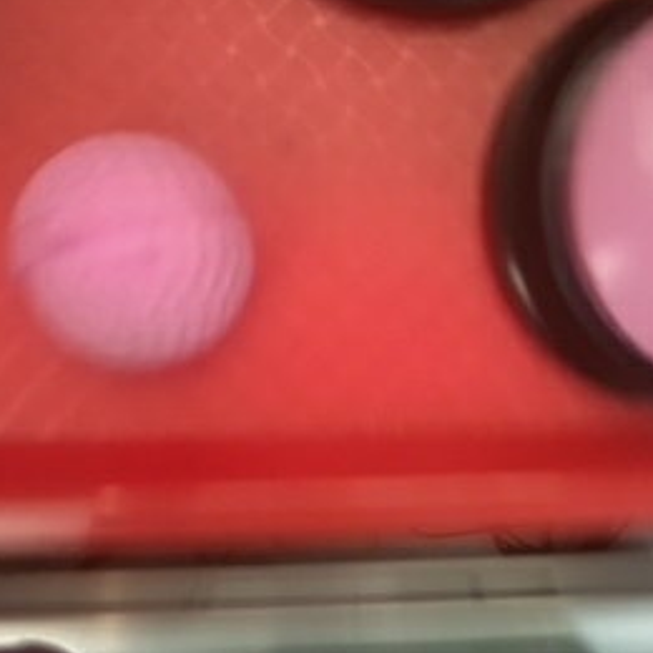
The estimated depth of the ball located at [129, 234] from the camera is 130 millimeters.
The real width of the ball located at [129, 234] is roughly 38 millimeters.
